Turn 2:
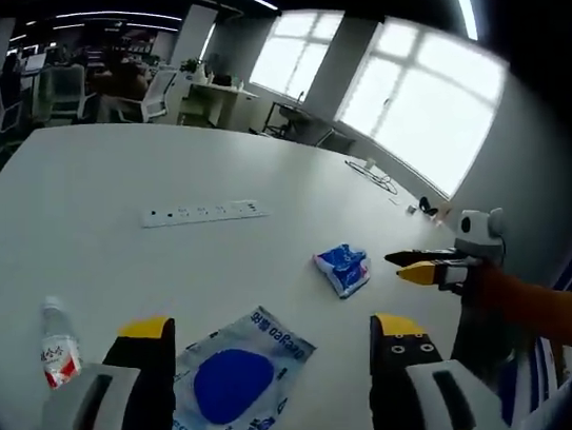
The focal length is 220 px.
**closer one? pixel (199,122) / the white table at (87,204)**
white table at (87,204)

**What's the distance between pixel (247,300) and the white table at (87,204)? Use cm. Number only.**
35.8

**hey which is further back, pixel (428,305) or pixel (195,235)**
pixel (428,305)

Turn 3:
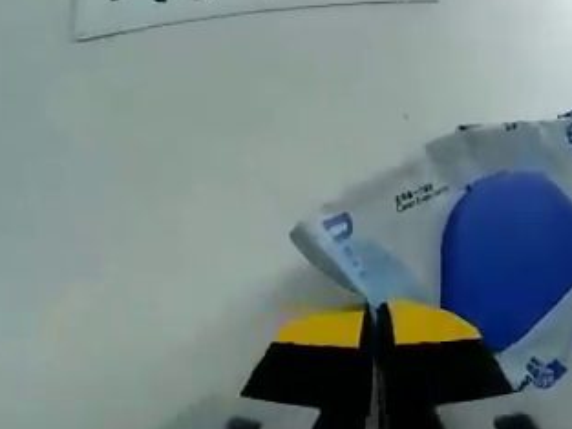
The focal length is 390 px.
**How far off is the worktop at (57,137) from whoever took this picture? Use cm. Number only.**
17.0

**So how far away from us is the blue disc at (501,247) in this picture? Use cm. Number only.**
13.8

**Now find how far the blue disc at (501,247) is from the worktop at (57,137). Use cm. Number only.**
21.2

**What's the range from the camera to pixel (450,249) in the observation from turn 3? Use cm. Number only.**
13.4

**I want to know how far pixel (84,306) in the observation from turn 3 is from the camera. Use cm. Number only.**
14.4

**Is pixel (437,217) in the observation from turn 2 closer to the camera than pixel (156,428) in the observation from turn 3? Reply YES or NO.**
NO

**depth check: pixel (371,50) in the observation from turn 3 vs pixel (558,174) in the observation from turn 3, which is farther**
pixel (371,50) in the observation from turn 3

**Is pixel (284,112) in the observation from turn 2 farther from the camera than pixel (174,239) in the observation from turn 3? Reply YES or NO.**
YES

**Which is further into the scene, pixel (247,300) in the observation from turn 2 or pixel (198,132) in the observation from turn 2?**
pixel (198,132) in the observation from turn 2

